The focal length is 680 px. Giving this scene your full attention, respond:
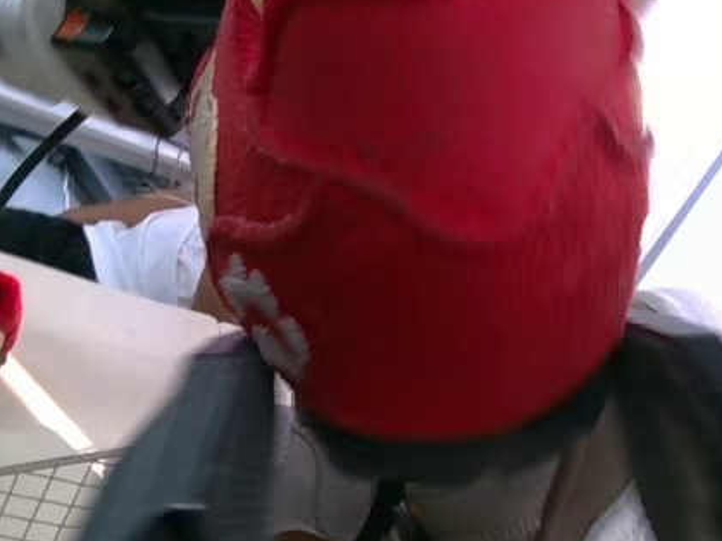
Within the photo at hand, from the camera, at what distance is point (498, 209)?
0.066m

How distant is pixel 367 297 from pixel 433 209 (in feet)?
0.040

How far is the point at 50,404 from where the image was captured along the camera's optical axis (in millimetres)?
505

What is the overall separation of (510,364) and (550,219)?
0.018 metres

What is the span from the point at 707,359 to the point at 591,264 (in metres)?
0.019

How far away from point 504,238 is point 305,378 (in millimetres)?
31

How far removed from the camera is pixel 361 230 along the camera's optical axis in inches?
2.64

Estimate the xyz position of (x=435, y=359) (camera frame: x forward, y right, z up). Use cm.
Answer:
(7.5, 0.8, -1.0)

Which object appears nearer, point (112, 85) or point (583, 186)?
point (583, 186)

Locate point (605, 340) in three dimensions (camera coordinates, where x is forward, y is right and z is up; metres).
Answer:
(0.083, 0.031, -0.009)

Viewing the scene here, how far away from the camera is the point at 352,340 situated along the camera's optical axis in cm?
7.6

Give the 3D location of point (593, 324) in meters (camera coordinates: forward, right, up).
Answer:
(0.080, 0.028, -0.006)

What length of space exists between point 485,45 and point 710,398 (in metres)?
0.045

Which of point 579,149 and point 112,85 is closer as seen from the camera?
point 579,149

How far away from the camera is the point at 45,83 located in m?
0.240

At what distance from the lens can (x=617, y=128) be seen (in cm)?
7.2

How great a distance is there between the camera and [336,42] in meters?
0.065

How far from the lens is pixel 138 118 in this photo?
21.7cm

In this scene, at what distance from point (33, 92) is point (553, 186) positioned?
0.237 meters

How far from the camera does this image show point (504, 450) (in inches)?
3.35

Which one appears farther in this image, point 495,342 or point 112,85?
point 112,85
